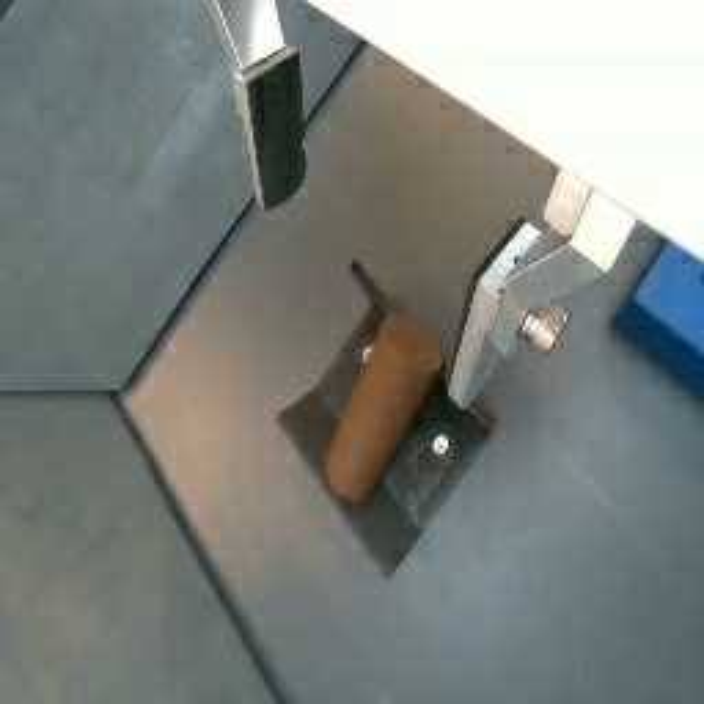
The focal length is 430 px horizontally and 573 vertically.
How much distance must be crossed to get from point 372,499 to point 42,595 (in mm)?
251

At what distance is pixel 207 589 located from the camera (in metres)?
0.35

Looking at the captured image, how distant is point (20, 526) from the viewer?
335 mm

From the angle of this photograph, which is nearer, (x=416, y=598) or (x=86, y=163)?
(x=416, y=598)

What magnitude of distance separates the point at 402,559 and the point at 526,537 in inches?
3.49

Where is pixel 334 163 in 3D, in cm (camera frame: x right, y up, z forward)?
(-0.9, 12.8, 38.8)

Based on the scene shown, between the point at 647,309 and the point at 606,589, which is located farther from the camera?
the point at 606,589

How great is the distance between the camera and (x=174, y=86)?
36.2 cm

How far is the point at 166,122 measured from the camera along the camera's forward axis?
367 mm

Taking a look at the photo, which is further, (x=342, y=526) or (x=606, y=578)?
(x=342, y=526)

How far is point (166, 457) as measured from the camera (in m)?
0.39

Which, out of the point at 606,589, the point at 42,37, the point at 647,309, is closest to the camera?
the point at 647,309

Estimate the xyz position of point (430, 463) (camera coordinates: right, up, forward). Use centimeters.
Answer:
(6.4, -6.2, 32.0)

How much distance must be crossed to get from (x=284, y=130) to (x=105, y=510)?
32.2cm

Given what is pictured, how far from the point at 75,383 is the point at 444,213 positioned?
35.4cm

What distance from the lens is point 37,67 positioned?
335 millimetres

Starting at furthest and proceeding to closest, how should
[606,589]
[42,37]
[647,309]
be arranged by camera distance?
[42,37] > [606,589] > [647,309]

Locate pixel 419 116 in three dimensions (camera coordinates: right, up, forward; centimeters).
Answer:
(6.5, 15.3, 37.2)

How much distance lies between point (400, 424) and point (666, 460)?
7.17 inches

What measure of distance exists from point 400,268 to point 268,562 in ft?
0.70

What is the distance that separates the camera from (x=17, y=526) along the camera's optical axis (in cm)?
33.5

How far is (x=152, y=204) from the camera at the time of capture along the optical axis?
0.38 m

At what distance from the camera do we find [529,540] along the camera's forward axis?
300mm
